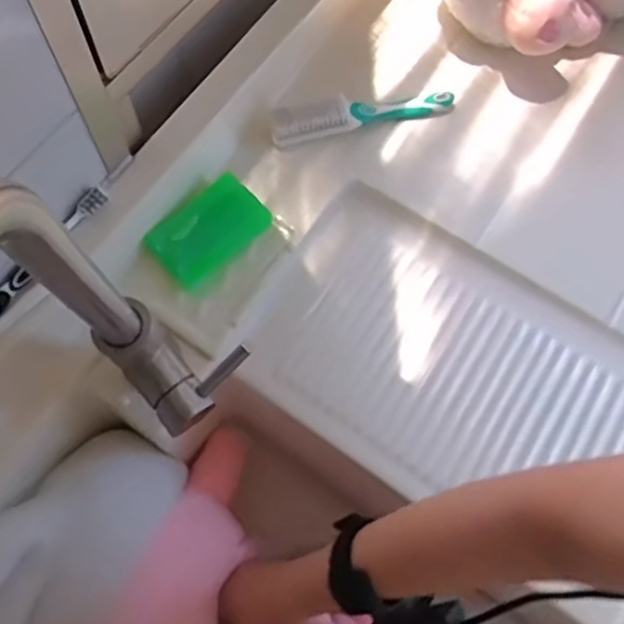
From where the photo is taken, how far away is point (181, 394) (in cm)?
49.6

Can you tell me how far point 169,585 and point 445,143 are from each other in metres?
0.488

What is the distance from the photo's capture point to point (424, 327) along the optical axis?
0.610 m

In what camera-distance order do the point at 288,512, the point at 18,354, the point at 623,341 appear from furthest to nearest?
the point at 288,512
the point at 623,341
the point at 18,354

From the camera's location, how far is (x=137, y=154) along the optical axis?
1.933ft

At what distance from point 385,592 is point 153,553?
22.9cm

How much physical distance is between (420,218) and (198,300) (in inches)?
8.87

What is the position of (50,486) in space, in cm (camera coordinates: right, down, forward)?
(-22.6, 14.8, 56.7)

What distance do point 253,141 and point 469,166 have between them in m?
0.217

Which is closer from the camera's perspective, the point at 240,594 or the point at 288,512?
the point at 240,594

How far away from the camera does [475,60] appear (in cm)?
67.6

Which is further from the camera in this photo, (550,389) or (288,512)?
(288,512)

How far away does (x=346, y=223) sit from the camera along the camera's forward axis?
62.5 cm

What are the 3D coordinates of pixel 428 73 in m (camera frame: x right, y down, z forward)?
(0.127, -0.260, 0.688)

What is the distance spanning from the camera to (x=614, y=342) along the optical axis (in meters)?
0.594

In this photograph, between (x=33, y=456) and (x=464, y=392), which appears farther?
(x=464, y=392)

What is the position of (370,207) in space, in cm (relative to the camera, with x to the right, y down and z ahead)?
(5.6, -10.3, 62.9)

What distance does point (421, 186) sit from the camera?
64.4 cm

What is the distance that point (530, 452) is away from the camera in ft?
2.060

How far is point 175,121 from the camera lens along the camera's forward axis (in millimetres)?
605

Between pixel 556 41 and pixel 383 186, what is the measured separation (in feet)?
0.688

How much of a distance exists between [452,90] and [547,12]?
0.121 meters

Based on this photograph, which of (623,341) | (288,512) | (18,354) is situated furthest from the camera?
(288,512)
